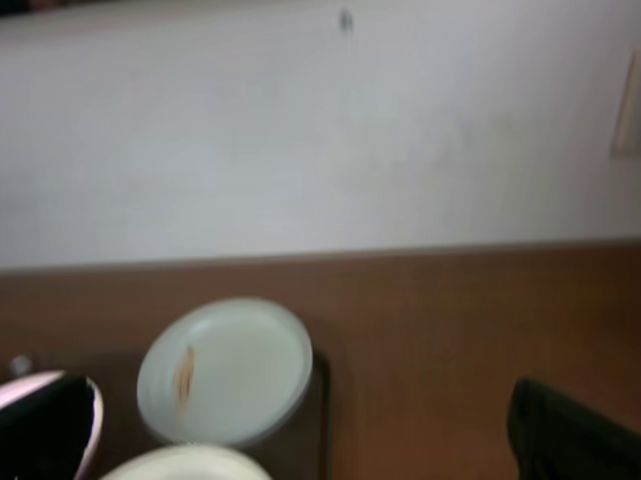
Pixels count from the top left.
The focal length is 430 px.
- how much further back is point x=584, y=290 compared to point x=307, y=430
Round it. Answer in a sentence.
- Behind point x=307, y=430, at a greater camera distance, sits point x=584, y=290, by 15cm.
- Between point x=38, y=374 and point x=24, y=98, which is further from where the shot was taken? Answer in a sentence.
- In terms of distance to the camera, between point x=24, y=98 and point x=38, y=374 the larger belongs to point x=24, y=98.
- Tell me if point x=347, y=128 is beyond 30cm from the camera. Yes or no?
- yes
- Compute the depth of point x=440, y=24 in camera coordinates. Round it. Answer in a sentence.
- Looking through the camera, point x=440, y=24 is about 53cm away.
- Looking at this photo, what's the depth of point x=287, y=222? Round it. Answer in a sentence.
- The camera's distance to point x=287, y=222 comes out to 68cm.
